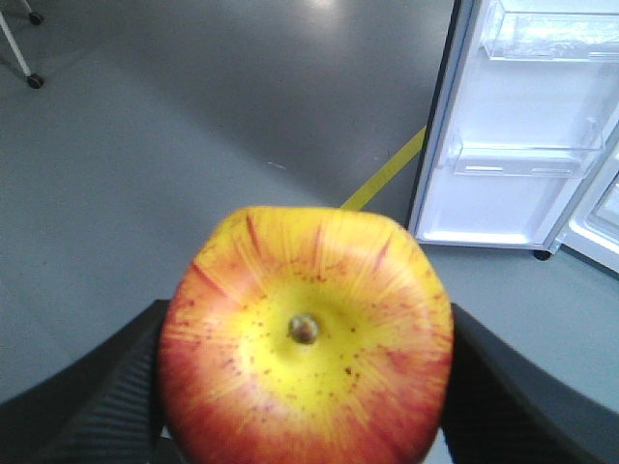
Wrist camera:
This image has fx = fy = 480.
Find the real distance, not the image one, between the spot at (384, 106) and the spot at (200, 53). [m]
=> ~0.844 m.
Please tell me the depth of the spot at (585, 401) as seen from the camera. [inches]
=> ~3.3 in.
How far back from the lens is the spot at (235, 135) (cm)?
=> ~171.8 cm.
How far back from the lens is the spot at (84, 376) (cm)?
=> ~8.4 cm.
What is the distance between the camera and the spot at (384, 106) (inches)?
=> ~70.6 in.
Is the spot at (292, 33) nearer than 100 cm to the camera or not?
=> No.
